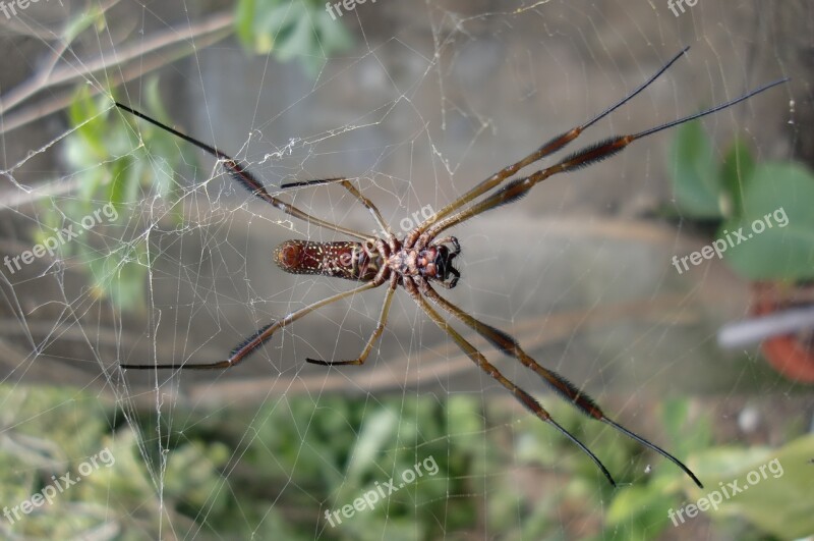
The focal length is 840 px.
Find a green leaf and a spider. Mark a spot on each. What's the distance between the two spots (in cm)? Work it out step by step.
Green leaf: at (695, 173), depth: about 19.7 cm
Spider: at (431, 261), depth: about 15.9 cm
Gap across the image: about 6.6 cm
Depth gap = 19.7 - 15.9 = 3.8 cm
Total distance = sqrt(gap across the image^2 + depth gap^2) = sqrt(6.6^2 + 3.8^2) = 7.6 cm
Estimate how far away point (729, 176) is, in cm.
19.3
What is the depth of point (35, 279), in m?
0.159
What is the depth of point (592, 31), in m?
0.238
